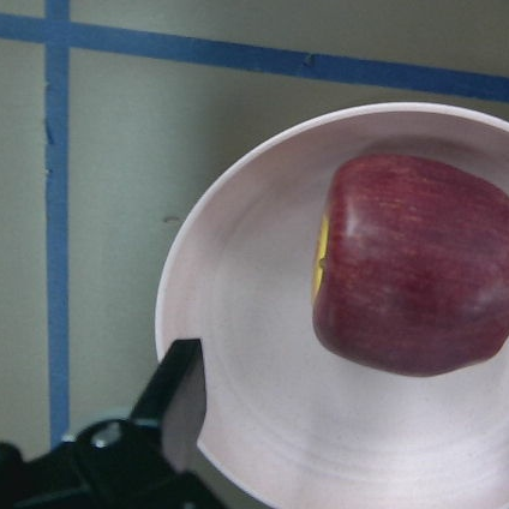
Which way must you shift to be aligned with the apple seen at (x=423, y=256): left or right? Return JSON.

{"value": "right"}

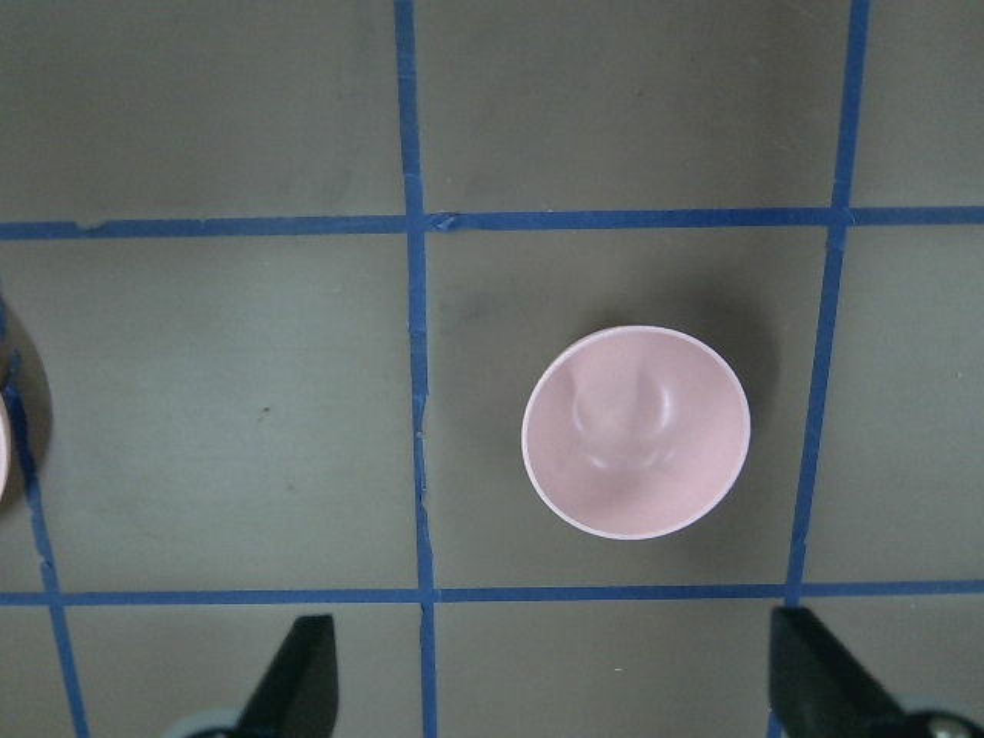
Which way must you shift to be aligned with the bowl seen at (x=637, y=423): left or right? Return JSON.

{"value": "right"}

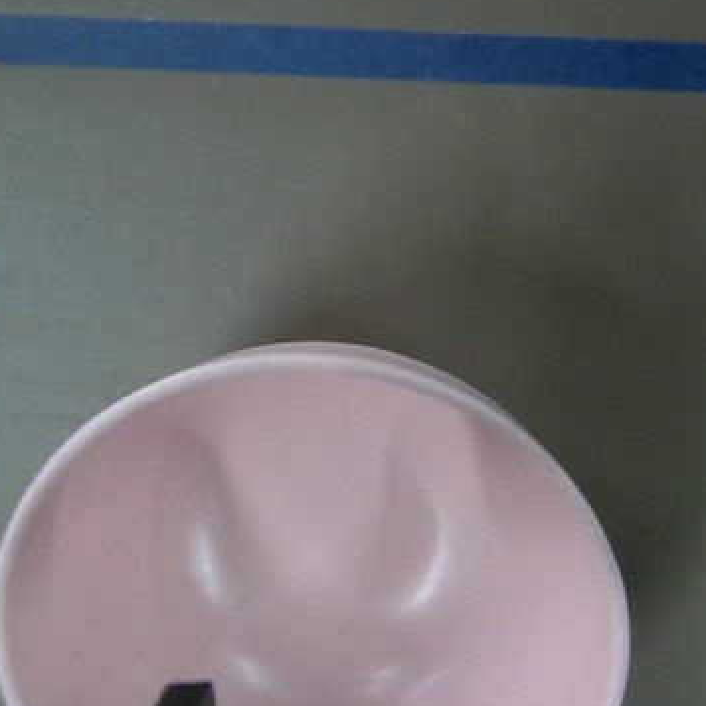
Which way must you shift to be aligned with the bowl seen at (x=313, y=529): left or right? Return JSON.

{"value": "left"}

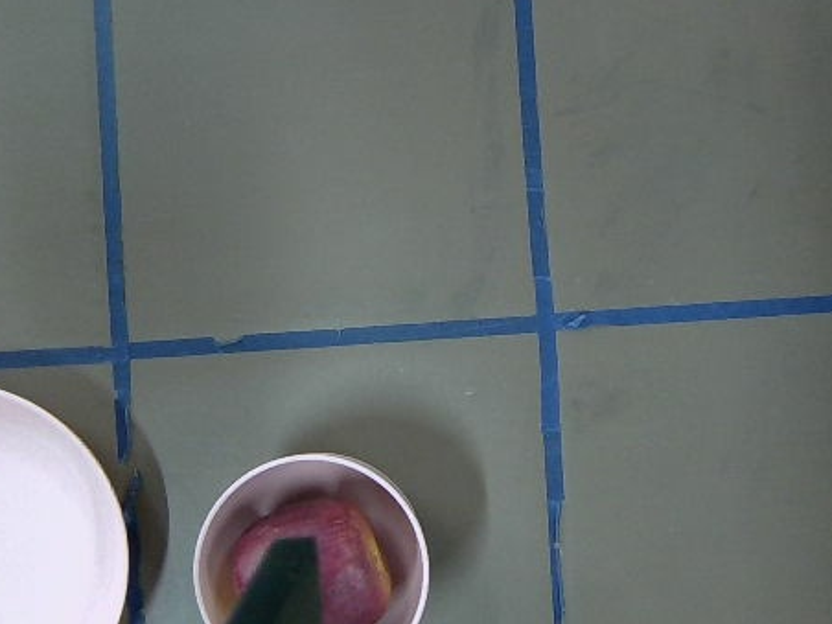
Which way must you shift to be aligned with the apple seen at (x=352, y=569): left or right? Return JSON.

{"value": "left"}

